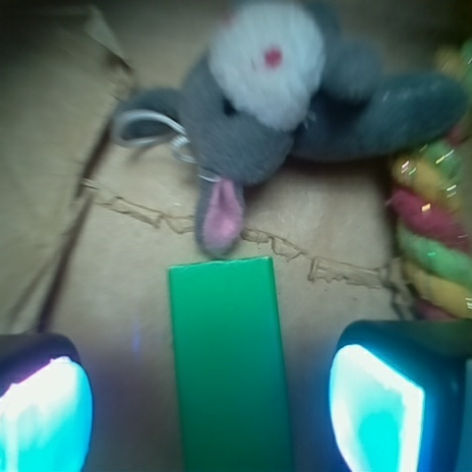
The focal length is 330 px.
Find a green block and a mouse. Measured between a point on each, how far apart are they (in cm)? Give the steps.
Green block: pixel (231, 364), depth ~ 8.5 cm
Mouse: pixel (285, 99), depth ~ 6.8 cm
Gap across the image ~ 6.3 cm
Depth gap = 8.5 - 6.8 = 1.7 cm
Straight-line distance = sqrt(gap across the image**2 + depth gap**2) = sqrt(6.3**2 + 1.7**2) = 6.5 cm
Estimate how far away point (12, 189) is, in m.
0.109
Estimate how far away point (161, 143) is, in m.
0.107
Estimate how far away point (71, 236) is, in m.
0.106
